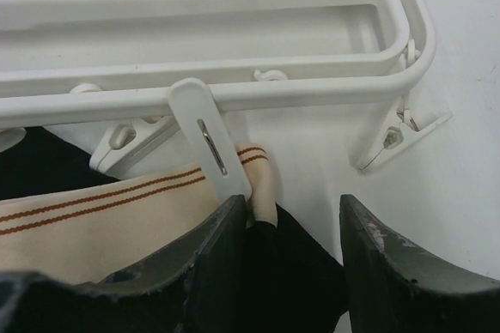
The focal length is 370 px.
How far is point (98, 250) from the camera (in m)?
0.133
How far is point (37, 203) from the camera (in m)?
0.127
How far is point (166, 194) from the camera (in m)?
0.143
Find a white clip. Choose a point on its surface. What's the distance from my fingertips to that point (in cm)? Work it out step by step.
Where the fingertips would meet: at (292, 204), depth ≈ 14.9 cm
White clip: at (191, 100), depth ≈ 12.9 cm
Forward = object depth - fingertip depth = 12.9 - 14.9 = -2.0 cm
Right of the fingertips ≈ -3.5 cm
Down from the fingertips ≈ -3.9 cm
Total distance = sqrt(forward^2 + right^2 + down^2) = sqrt((-2.0)^2 + (-3.5)^2 + (-3.9)^2) = 5.6 cm
